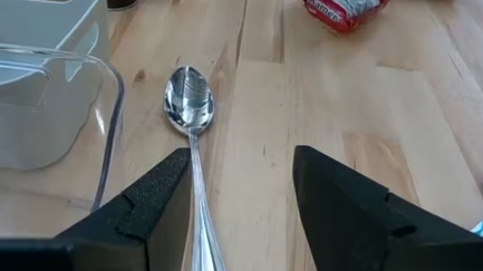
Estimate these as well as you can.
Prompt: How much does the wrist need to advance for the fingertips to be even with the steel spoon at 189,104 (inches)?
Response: 6.2

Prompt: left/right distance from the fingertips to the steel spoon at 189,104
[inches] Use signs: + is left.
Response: 1.1

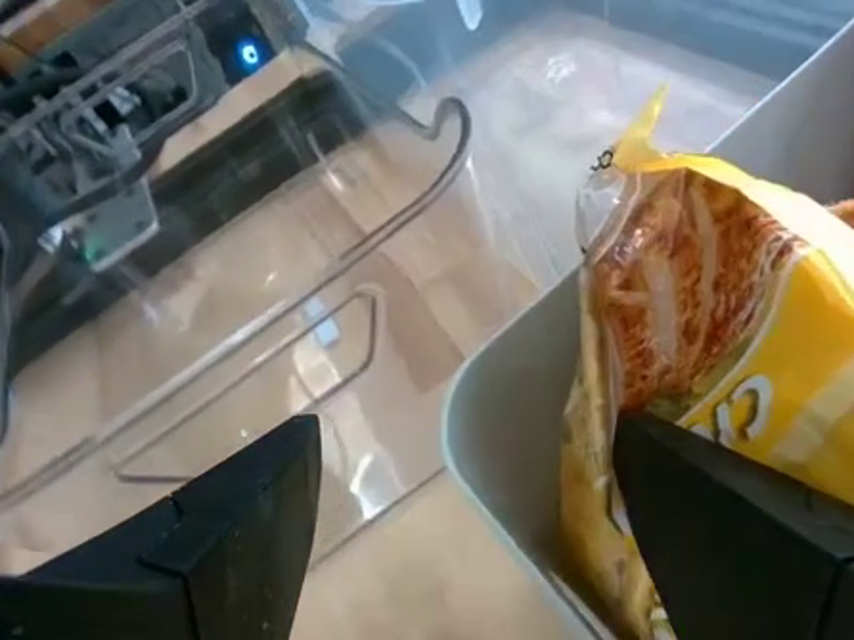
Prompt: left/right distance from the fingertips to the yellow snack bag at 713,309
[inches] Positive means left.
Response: -1.3

